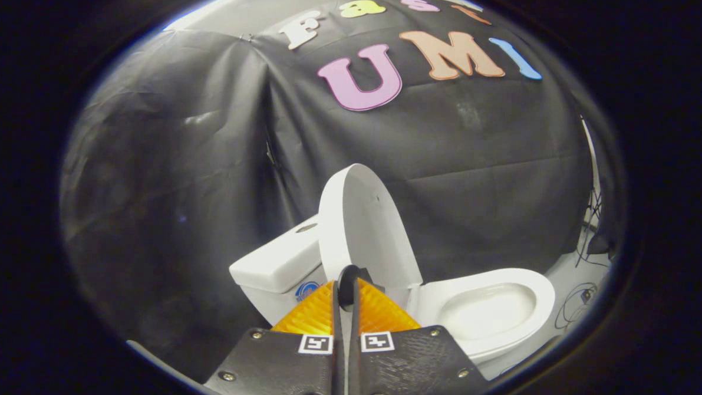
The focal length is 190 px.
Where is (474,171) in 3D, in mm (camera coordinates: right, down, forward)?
(439, -112, 583)

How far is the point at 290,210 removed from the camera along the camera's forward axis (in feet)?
2.103

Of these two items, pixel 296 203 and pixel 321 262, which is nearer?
pixel 321 262

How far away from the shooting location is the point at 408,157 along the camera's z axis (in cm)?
66.5

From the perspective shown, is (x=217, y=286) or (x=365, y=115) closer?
(x=217, y=286)

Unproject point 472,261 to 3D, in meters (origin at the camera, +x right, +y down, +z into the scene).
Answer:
(0.505, 0.293, 0.644)

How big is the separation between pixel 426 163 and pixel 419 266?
483mm

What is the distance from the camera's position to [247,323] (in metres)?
0.386

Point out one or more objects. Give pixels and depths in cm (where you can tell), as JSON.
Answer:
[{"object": "open bowl", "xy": [484, 310]}, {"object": "seat", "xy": [539, 296]}, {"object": "tank", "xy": [277, 263], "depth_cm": 19.6}, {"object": "round flush button", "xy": [307, 227]}]

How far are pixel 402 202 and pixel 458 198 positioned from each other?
21.6 cm

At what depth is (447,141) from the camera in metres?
0.598

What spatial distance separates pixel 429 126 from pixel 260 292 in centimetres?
71.5

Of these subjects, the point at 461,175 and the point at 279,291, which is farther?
the point at 461,175

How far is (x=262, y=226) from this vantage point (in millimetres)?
530

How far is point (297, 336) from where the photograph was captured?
0.061 meters

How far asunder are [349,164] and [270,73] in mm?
660

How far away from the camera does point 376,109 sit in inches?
26.08

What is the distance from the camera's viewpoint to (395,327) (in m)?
0.075
